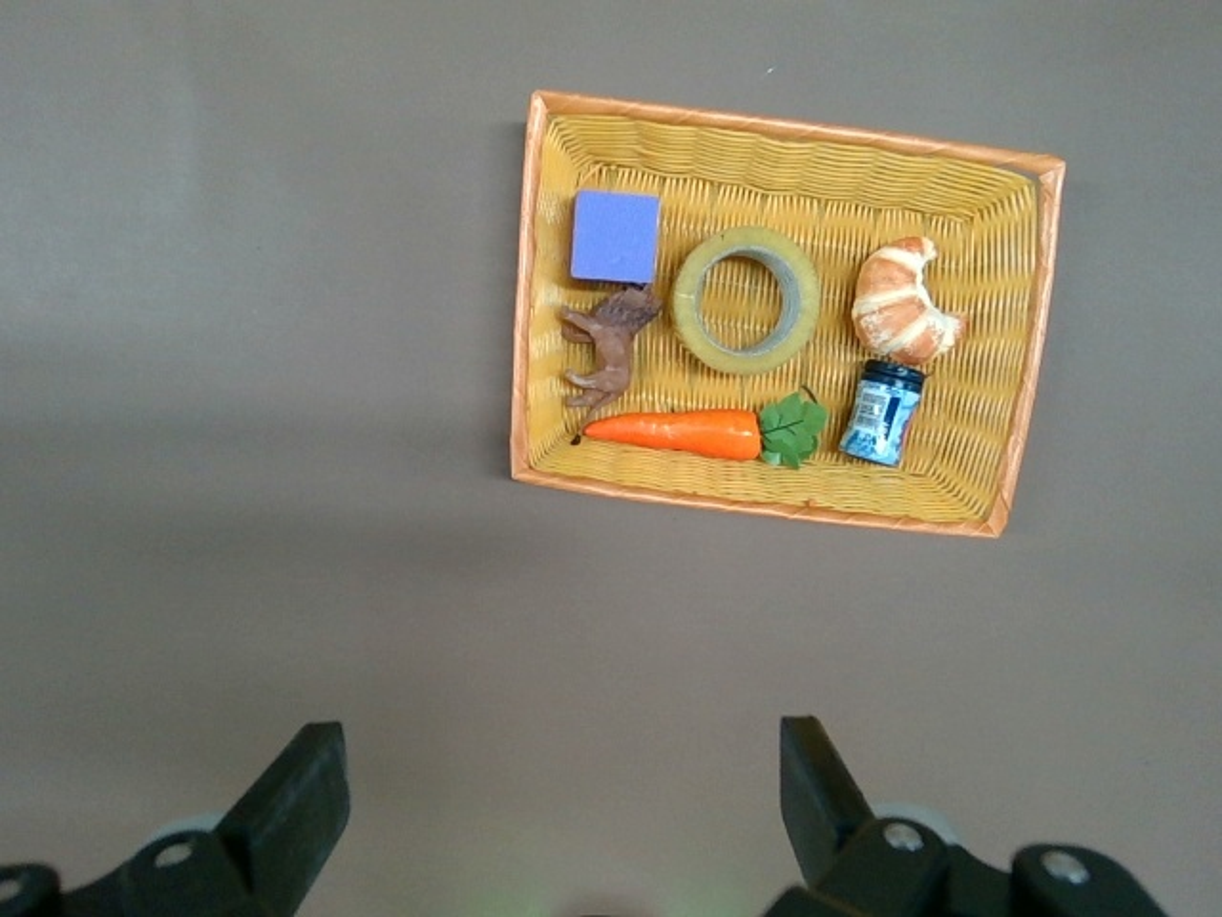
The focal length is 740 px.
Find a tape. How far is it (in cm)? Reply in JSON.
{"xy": [747, 356], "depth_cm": 58.3}
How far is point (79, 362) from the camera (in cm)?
61.0
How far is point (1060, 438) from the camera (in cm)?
62.8
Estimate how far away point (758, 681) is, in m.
0.663
